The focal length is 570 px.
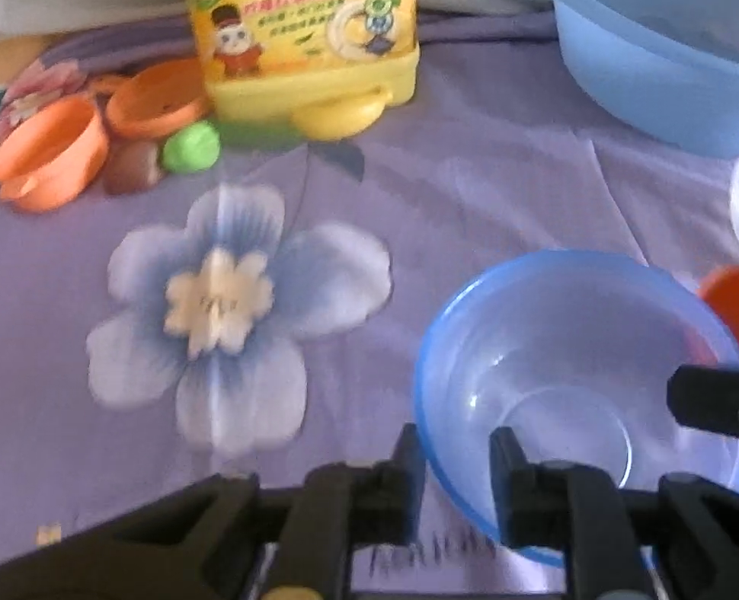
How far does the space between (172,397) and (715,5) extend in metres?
0.531

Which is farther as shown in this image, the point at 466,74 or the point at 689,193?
the point at 466,74

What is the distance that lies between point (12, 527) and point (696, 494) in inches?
11.45

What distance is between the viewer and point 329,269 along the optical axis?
300 mm

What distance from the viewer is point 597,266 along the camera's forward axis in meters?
0.170

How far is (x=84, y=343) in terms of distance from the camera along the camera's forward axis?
0.288 m

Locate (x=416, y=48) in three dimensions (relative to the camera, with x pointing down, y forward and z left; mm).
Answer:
(-174, 362, -28)

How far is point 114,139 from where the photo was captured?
390 mm

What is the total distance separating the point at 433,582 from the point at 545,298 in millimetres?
118

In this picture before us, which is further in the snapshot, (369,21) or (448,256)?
(369,21)

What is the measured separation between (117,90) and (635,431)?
44.6 cm

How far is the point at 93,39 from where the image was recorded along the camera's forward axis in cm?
41.8

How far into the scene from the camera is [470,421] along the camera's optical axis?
0.168 metres

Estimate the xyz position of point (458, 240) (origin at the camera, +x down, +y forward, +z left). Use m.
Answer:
(-0.033, 0.303, -0.048)

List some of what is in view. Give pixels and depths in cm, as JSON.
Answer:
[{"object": "green toy", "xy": [193, 149], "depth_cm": 34.8}, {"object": "basin", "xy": [699, 35], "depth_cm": 41.6}, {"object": "translucent blue bowl", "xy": [574, 378], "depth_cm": 17.8}, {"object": "purple flowered cloth", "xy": [223, 301], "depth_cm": 29.3}]

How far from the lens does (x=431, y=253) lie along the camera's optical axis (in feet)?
0.982

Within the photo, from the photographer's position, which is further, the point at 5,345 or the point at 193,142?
the point at 193,142

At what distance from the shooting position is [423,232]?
0.309 metres
